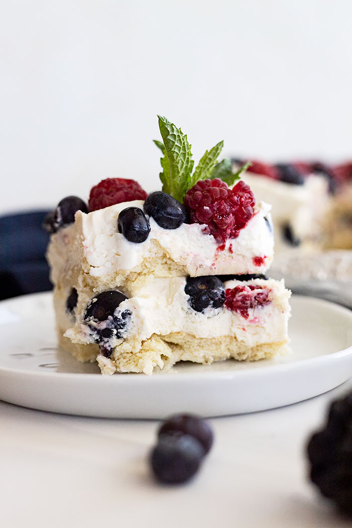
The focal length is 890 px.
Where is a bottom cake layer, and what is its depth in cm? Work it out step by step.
Pixel: (174, 323)
Edges: (57, 331), (288, 315)
Apparent size = √((288 - 57)² + (331 - 315)²) = 232 px
Actual size ≈ 7.7 cm
Distance = focal length × actual size / apparent size = 890 × 7.7 / 232 = 29.5 cm
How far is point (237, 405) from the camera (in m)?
0.264
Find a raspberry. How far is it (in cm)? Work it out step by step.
Pixel: (220, 207)
Edges: (184, 197), (252, 215)
Apparent size = √((252 - 184)² + (215 - 197)²) = 70 px
Actual size ≈ 2.3 cm
Distance = focal length × actual size / apparent size = 890 × 2.3 / 70 = 29.2 cm
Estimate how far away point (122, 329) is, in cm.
28.7
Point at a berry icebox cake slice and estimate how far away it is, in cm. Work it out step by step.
Pixel: (166, 268)
Edges: (52, 278), (272, 257)
Apparent size = √((272 - 52)² + (278 - 257)²) = 221 px
Actual size ≈ 7.3 cm
Distance = focal length × actual size / apparent size = 890 × 7.3 / 221 = 29.4 cm
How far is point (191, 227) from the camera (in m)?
0.294
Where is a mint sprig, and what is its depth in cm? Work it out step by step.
Pixel: (184, 162)
Edges: (154, 142), (233, 183)
Apparent size = √((233 - 154)² + (183 - 142)²) = 89 px
Actual size ≈ 3.0 cm
Distance = focal length × actual size / apparent size = 890 × 3.0 / 89 = 30.0 cm
